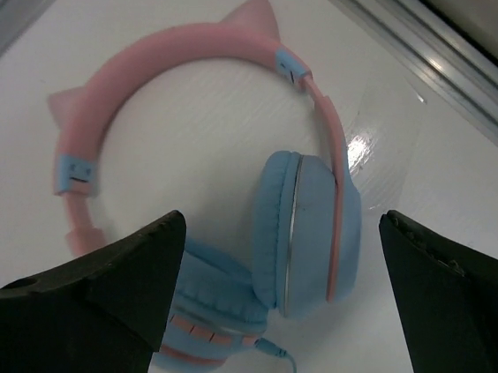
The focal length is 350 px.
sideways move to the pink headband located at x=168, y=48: Left: 7.9 cm
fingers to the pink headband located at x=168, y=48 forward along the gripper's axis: 13.6 cm
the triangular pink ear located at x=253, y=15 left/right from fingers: Left: 2.0 cm
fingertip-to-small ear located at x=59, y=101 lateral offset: Left: 16.2 cm
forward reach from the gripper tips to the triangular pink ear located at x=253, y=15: 16.3 cm
